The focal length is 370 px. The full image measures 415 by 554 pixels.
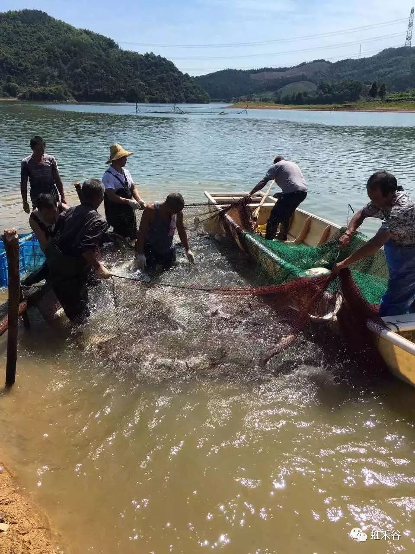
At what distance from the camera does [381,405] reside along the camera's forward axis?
3.37 meters

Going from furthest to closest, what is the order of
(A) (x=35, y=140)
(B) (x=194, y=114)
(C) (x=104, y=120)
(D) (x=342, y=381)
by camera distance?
(B) (x=194, y=114) → (C) (x=104, y=120) → (A) (x=35, y=140) → (D) (x=342, y=381)

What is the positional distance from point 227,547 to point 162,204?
4.05m

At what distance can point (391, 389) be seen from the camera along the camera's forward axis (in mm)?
3525

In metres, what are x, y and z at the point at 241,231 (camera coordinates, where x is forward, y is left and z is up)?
(6.53, -0.59, 0.79)

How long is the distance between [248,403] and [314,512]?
3.44 feet

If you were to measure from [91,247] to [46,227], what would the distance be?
30.0 inches

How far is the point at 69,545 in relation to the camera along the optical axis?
216 cm

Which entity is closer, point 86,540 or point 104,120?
point 86,540

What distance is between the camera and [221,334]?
4.06 meters

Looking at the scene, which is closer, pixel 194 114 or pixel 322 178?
pixel 322 178

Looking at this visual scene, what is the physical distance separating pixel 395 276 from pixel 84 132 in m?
29.9

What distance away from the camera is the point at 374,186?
3.36 meters

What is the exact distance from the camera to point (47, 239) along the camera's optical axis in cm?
406

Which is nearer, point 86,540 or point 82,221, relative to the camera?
point 86,540

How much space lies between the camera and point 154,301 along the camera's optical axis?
4.15m

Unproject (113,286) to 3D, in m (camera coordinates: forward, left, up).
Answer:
(4.02, 1.01, -0.10)

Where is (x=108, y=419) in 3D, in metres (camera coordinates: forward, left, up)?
(3.15, 0.83, -1.20)

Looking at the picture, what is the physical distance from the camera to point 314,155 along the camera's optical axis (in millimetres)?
20578

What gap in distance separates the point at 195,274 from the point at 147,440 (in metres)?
3.26

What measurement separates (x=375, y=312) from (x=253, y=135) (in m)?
31.9

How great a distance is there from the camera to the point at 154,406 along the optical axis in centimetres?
332

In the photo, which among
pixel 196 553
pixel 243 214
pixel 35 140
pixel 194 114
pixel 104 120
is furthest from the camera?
pixel 194 114
